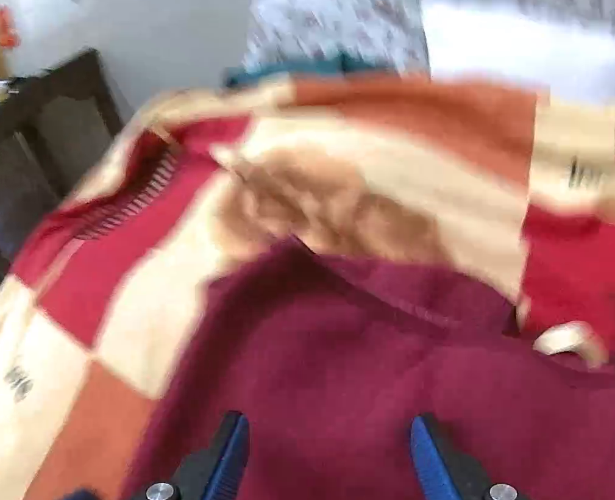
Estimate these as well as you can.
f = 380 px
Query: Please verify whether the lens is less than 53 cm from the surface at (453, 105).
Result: Yes.
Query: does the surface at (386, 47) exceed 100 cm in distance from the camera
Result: No.
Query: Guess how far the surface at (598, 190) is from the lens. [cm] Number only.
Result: 24.0
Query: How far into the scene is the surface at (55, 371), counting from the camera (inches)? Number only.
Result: 8.5
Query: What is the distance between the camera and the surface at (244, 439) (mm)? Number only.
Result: 105
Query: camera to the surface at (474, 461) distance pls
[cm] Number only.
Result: 7.6
